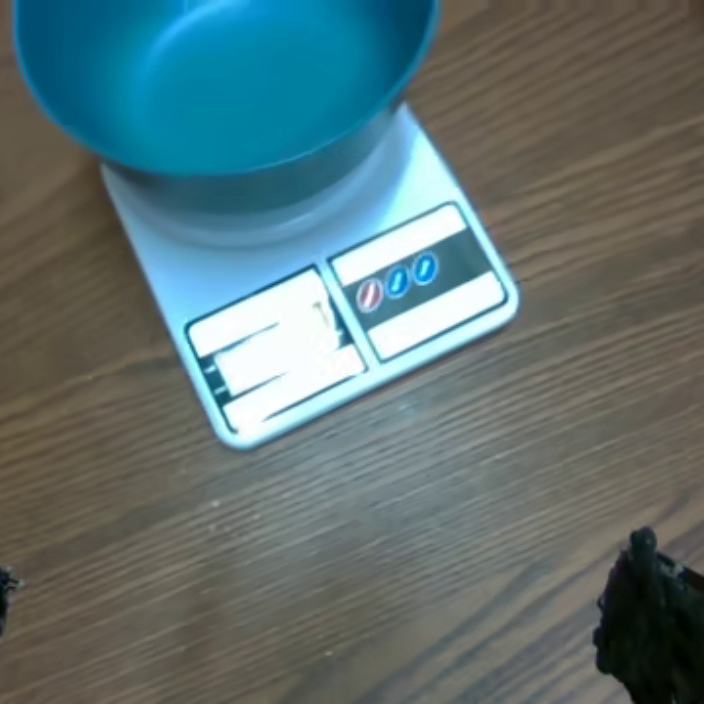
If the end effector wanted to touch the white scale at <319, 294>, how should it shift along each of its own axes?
2 millimeters to the right, 32 millimeters down, 203 millimeters forward

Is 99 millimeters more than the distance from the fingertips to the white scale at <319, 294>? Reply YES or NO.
NO

